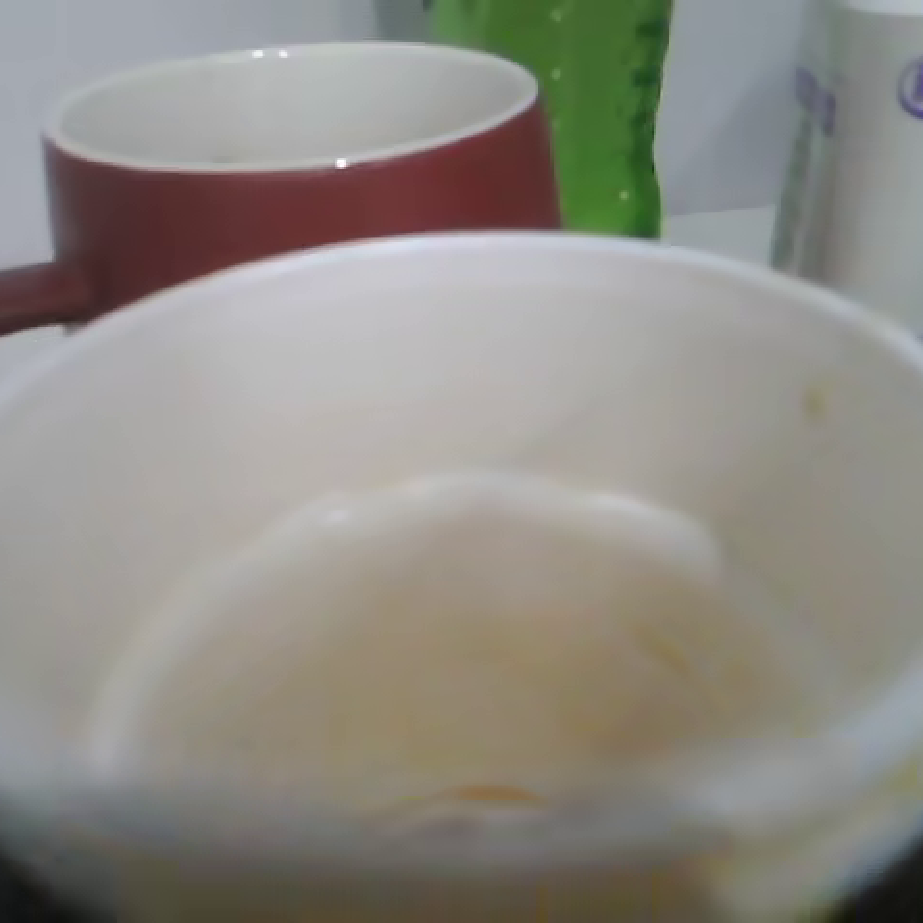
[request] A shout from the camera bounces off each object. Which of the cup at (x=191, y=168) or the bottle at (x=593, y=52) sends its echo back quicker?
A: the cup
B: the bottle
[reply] A
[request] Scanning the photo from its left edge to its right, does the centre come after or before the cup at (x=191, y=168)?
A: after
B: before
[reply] A
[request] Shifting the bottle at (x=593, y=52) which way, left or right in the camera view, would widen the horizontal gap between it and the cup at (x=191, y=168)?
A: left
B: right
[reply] B
